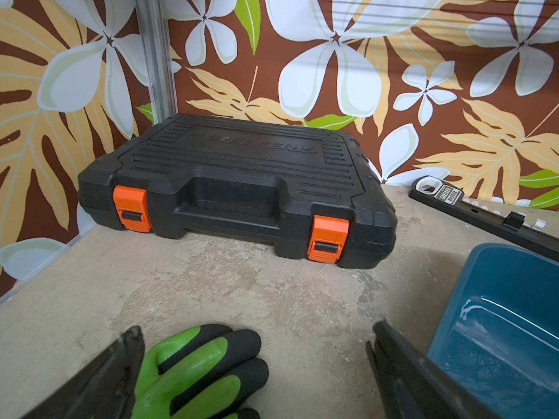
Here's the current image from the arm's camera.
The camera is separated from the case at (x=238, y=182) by 27.6 cm.
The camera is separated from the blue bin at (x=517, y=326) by 24.1 cm.
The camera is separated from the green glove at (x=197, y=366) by 16.6 cm.
